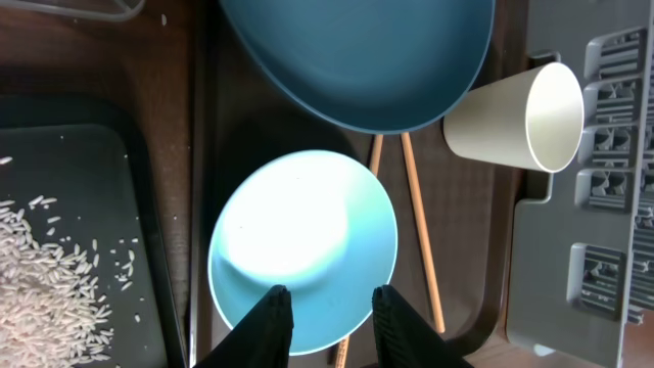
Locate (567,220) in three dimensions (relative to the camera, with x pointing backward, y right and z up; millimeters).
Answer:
(-317, 230, -34)

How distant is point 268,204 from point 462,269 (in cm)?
21.2

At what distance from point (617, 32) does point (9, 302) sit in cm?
46.1

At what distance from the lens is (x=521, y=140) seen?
22.1cm

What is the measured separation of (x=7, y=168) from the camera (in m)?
0.16

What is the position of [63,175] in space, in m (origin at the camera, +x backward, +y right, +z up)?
(-0.170, -0.137, 0.005)

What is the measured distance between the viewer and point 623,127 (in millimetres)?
281

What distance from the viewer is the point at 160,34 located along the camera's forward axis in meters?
0.19

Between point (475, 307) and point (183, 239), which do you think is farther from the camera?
point (475, 307)

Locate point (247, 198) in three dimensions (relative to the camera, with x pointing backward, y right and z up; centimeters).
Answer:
(-20.9, -5.1, -0.9)

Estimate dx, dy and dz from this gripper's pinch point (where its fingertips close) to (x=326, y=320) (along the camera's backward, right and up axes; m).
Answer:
(-0.119, -0.001, -0.054)

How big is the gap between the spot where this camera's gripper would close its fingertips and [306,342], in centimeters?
12.2

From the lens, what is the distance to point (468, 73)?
9.21 inches

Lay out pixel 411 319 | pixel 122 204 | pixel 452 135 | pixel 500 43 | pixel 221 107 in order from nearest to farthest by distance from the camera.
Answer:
pixel 411 319 < pixel 122 204 < pixel 221 107 < pixel 452 135 < pixel 500 43

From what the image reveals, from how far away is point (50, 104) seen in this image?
16.5 centimetres

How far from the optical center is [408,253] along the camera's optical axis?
0.948 feet

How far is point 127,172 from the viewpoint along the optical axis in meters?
0.18

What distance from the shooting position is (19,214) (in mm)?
162

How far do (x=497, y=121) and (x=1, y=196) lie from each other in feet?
0.96

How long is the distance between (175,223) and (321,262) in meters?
0.10

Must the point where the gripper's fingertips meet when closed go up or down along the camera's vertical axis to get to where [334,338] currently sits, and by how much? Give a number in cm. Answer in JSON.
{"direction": "down", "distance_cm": 6.1}

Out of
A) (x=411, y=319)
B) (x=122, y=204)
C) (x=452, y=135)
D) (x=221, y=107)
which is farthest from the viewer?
(x=452, y=135)

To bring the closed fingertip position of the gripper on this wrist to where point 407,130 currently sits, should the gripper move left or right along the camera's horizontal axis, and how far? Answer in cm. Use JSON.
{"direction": "right", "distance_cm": 4.9}

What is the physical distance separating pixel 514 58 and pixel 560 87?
0.10m

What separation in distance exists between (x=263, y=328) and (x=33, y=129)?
170 mm

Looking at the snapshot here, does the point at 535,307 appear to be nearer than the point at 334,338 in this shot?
No

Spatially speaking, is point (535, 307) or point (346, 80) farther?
point (535, 307)
